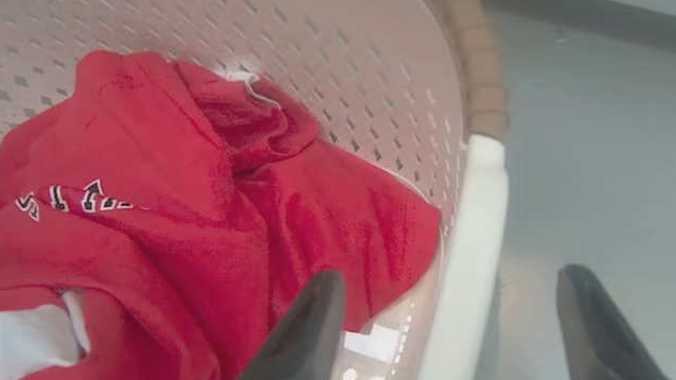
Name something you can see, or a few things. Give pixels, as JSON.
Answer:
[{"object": "basket", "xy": [463, 22]}]

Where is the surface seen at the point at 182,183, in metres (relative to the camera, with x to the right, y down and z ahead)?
(-0.053, -0.002, 0.202)

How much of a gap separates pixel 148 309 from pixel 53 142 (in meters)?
0.082

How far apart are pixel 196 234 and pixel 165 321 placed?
3.2 centimetres

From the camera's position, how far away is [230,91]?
0.221m

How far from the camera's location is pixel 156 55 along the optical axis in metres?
0.227

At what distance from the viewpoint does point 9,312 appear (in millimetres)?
161

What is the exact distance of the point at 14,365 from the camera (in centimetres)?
15.8

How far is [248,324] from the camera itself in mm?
195

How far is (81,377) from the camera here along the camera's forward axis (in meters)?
0.155

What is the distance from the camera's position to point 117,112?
0.693ft

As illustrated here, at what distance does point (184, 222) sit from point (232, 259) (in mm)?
21

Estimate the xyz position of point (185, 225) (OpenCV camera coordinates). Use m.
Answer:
(-0.052, 0.013, 0.197)

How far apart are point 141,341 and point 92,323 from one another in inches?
0.60

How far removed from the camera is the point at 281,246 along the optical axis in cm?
21.0
